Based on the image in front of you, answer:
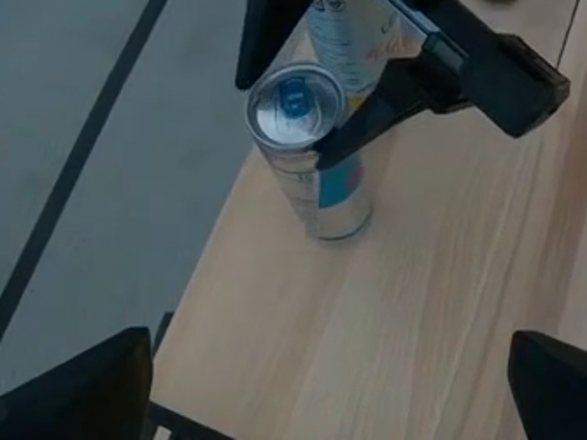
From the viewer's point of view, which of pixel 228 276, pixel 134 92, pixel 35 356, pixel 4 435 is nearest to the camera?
pixel 4 435

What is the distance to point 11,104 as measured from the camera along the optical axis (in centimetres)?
196.3

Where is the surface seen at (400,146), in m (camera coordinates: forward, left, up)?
(0.415, -0.077, 0.052)

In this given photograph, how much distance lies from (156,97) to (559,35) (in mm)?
1546

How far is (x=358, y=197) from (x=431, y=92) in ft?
0.429

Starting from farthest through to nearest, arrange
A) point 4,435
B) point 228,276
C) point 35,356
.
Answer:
point 35,356
point 228,276
point 4,435

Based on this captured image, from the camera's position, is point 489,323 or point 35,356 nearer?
point 489,323

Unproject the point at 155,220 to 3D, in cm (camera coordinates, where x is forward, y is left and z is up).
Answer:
(162.6, 39.5, -0.2)

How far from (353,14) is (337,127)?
0.232ft

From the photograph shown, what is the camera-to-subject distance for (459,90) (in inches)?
8.41

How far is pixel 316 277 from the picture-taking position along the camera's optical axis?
1.274 feet

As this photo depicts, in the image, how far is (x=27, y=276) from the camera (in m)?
1.656

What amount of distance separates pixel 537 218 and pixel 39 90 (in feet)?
6.089

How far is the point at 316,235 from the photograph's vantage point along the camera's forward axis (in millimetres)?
388

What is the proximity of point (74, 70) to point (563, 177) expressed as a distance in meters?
1.799

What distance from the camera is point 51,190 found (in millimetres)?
1767

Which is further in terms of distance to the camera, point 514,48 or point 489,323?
point 489,323

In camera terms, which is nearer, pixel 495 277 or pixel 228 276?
pixel 228 276

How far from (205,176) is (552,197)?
4.032ft

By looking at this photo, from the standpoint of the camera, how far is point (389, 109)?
0.243 metres

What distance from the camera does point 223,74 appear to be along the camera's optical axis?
1788 mm

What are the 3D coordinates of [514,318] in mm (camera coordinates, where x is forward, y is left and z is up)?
(487, -192, -86)

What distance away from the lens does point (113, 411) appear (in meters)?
0.083
